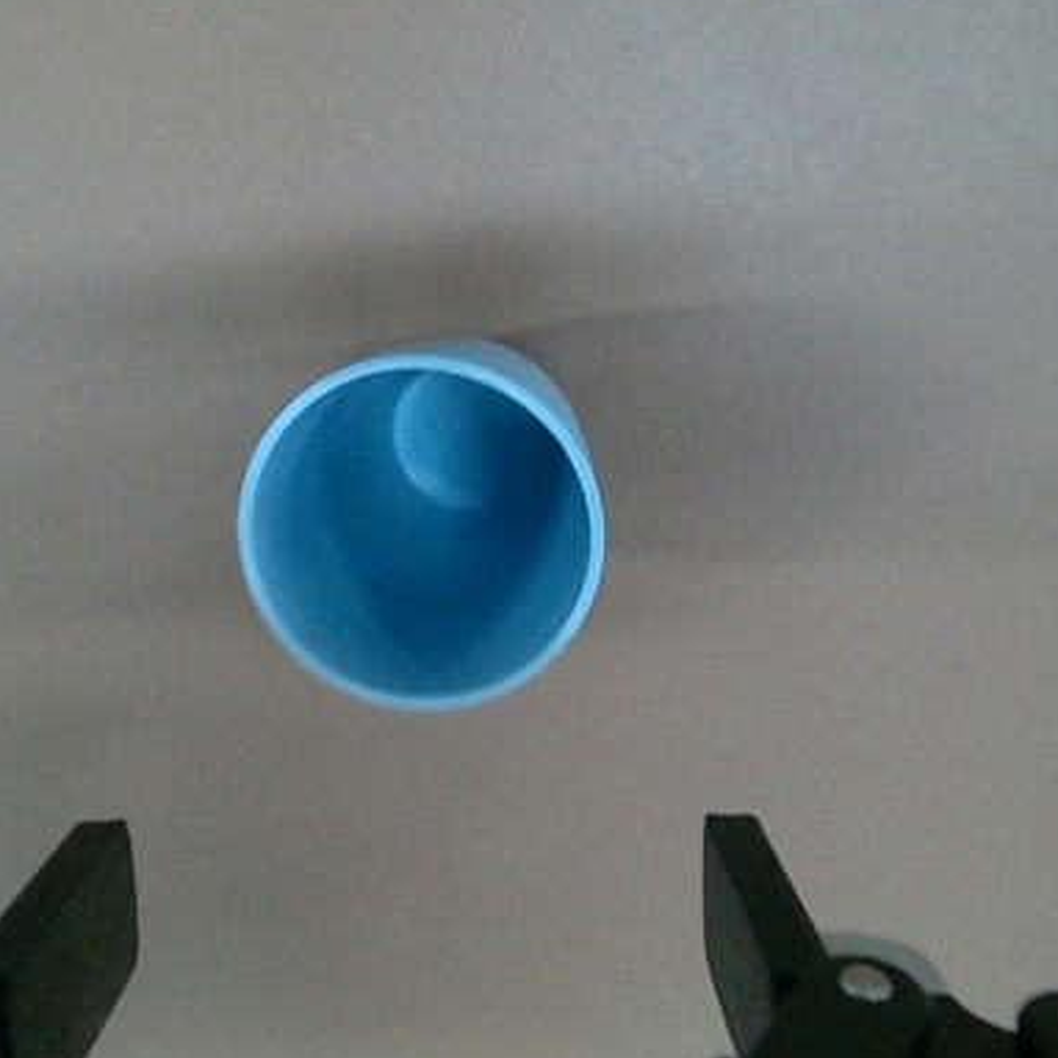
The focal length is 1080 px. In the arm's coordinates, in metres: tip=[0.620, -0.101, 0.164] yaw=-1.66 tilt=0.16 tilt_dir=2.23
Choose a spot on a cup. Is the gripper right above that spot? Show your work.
Cup: pixel (422, 508)
Going straight down, the gripper lands at: (473, 660)
Offset right in the picture ≈ -0.027 m
Offset up in the picture ≈ 0.006 m
Picture right, in the arm's axes = (cos(yaw), sin(yaw)) = (cos(-1.66), sin(-1.66)) = (-0.089, -0.996)
Picture up, in the arm's axes = (-sin(yaw), cos(yaw)) = (0.996, -0.089)
Move = offset right × picture right + offset up × picture up = -0.027 × (-0.089, -0.996) + 0.006 × (0.996, -0.089) = (0.008, 0.026) m
Target = tip + move = (0.620, -0.101) + (0.008, 0.026) = (0.628, -0.075) m
Distance to move = √(0.008² + 0.026²) = 0.027 m
Lined up (within 0.02 m)? 0.027 ≥ 0.02, so no
